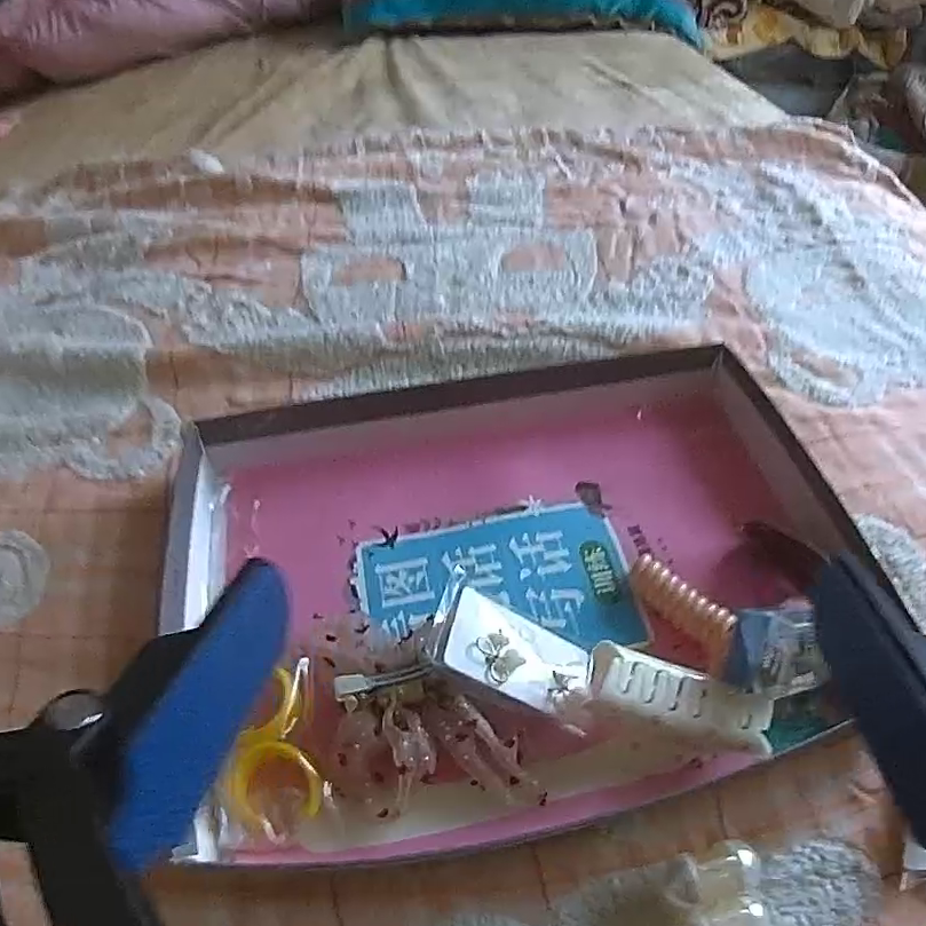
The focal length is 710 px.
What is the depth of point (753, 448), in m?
0.379
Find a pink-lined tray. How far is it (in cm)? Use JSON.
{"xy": [683, 450], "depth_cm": 38.3}
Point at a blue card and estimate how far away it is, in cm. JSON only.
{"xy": [549, 563], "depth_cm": 32.2}
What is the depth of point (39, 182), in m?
0.646
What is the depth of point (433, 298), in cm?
49.1
